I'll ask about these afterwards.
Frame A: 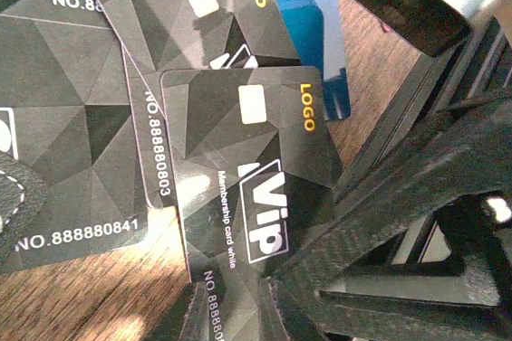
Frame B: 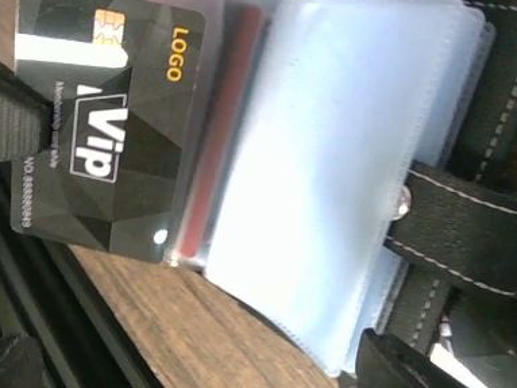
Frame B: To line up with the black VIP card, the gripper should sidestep left.
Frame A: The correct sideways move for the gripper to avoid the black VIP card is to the right.
